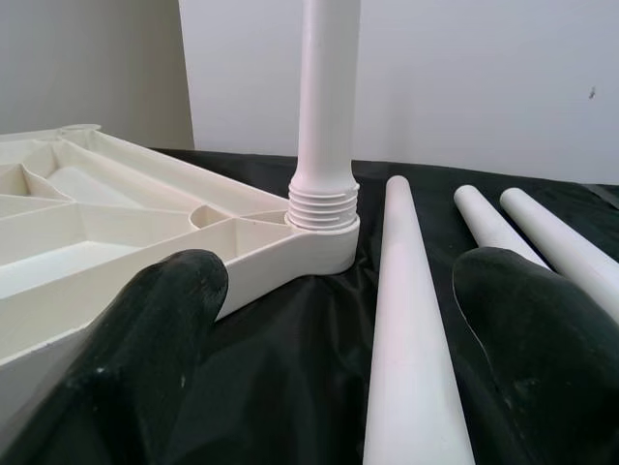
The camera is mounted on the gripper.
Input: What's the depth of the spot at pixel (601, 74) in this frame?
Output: 16.5 inches
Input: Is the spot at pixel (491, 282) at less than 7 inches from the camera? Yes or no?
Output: yes
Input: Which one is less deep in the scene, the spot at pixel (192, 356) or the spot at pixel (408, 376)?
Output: the spot at pixel (192, 356)
